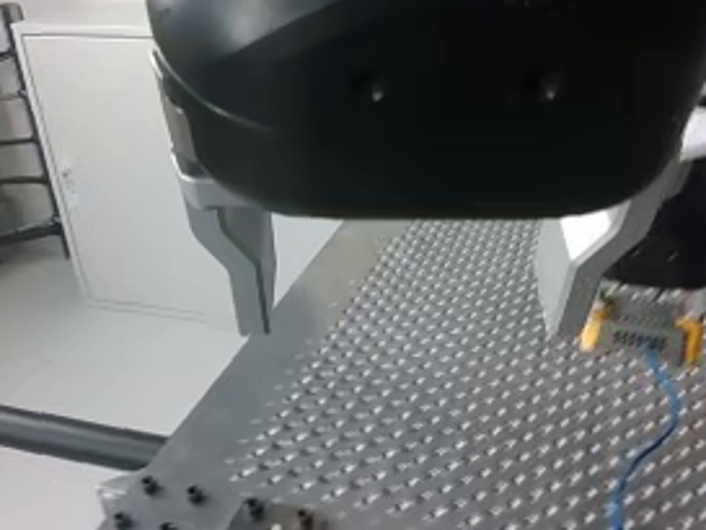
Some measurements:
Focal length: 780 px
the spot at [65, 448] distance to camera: 0.568 m
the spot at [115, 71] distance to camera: 1.694 m
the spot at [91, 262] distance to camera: 1.985 m
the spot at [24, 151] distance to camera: 2.162 m
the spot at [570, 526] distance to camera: 0.431 m
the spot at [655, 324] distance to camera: 0.446 m
